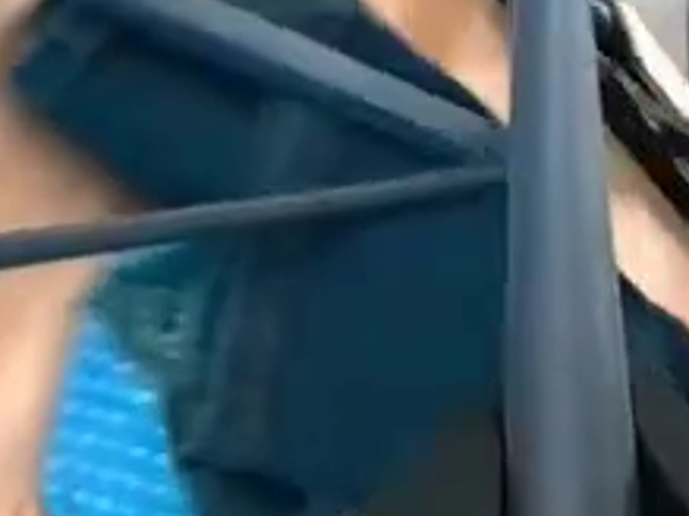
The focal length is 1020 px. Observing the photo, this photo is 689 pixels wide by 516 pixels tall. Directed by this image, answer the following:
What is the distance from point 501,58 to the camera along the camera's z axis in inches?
23.50

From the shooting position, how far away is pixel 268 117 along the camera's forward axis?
1.156 ft

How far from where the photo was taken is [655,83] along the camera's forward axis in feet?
2.257

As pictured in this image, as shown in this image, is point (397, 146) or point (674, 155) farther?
point (674, 155)

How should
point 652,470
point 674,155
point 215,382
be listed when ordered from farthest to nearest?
point 674,155 > point 215,382 > point 652,470

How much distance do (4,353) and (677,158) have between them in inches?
20.41

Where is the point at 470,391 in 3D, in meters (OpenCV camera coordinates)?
(0.042, 0.044, 0.332)

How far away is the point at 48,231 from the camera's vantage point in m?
0.303

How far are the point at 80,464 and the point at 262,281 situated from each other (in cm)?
7.5

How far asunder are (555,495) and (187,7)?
0.930 feet

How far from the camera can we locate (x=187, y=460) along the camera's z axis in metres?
0.288

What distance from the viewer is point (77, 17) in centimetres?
32.9

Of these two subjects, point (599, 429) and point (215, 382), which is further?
point (215, 382)

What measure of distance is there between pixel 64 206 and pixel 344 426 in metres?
0.111

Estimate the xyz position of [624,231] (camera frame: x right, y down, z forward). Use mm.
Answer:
(178, -17, 633)

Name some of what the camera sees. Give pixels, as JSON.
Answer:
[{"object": "hanger", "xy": [548, 246]}]

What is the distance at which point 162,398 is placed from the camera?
29.9cm

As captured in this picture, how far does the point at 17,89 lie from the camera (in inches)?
12.84
